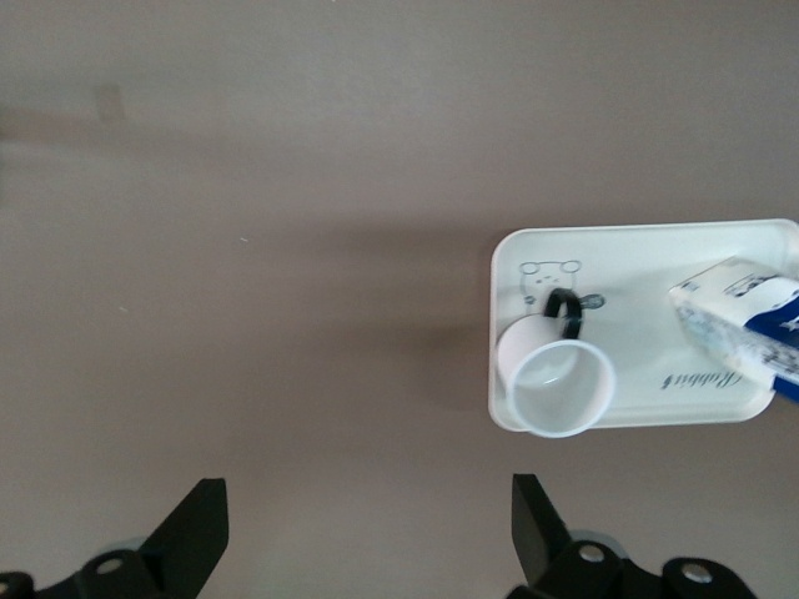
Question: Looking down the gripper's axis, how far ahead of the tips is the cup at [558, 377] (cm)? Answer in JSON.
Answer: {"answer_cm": 34.4}

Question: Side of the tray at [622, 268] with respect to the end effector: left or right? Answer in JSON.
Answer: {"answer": "right"}

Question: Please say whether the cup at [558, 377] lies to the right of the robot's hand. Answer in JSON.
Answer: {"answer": true}

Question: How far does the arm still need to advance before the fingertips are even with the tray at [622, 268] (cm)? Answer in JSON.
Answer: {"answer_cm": 31.7}

